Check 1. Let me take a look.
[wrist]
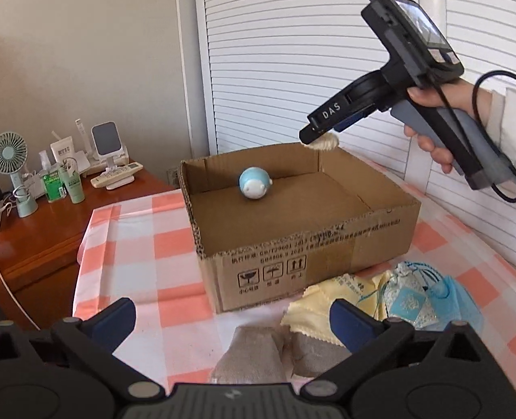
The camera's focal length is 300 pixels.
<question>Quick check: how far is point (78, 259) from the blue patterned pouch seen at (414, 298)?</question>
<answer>roughly 20.0 in</answer>
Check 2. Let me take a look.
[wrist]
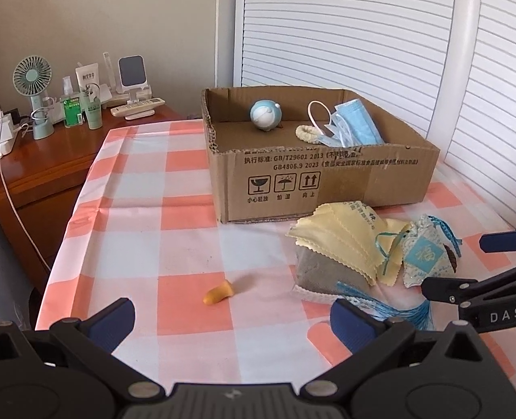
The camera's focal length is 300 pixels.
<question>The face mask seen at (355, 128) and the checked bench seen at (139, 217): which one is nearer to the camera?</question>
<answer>the checked bench</answer>
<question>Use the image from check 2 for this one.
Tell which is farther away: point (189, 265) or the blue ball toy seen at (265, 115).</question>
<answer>the blue ball toy seen at (265, 115)</answer>
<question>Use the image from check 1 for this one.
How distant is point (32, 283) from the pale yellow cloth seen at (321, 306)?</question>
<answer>roughly 20.8 in</answer>
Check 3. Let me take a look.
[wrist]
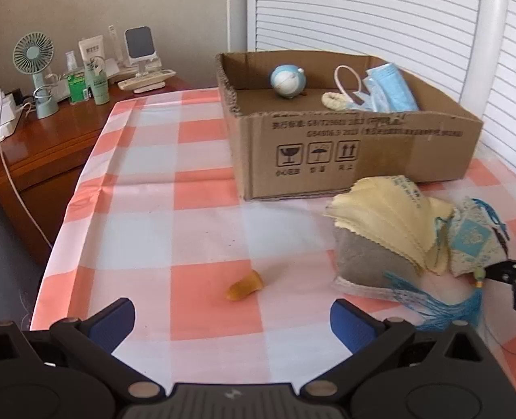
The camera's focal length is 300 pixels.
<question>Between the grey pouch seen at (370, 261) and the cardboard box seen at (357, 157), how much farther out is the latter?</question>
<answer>roughly 1.9 in</answer>
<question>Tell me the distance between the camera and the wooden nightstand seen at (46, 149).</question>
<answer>roughly 16.8 in</answer>
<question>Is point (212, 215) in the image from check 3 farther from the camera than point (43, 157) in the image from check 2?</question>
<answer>nope</answer>
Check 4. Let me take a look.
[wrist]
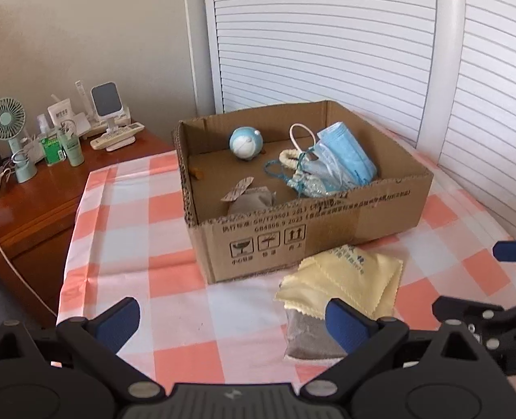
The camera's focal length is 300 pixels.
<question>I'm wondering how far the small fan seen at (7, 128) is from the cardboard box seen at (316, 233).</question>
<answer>roughly 27.1 in</answer>
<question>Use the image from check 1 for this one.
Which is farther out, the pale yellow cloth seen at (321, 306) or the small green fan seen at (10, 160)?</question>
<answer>the small green fan</answer>
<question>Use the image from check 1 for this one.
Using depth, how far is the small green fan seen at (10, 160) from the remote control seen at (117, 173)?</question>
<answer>roughly 10.9 in</answer>
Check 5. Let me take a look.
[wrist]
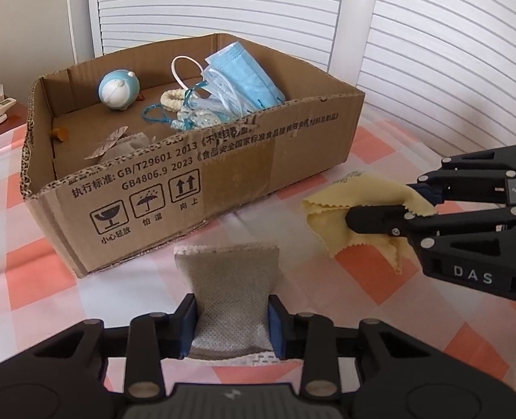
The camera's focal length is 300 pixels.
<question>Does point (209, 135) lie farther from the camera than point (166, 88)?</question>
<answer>nope</answer>
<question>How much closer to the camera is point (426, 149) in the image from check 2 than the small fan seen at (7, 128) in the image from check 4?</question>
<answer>8.2 in</answer>
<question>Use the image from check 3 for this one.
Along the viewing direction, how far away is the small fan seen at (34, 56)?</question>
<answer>roughly 18.2 in</answer>
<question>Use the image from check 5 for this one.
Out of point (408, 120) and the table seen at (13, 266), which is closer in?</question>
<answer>the table seen at (13, 266)</answer>
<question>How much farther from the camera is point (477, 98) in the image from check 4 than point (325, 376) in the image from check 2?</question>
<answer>11.9 in</answer>
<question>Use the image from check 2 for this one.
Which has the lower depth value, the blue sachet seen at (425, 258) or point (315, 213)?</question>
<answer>the blue sachet seen at (425, 258)</answer>
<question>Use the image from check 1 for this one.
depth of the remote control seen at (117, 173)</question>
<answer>roughly 26.1 in</answer>
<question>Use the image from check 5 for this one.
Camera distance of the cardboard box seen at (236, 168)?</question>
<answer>roughly 7.5 in</answer>
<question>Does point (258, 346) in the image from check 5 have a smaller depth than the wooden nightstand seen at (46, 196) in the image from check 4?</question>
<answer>yep</answer>
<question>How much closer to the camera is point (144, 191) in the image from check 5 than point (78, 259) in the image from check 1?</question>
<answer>11.9 in</answer>
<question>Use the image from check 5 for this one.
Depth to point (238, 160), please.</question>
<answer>roughly 7.4 in</answer>
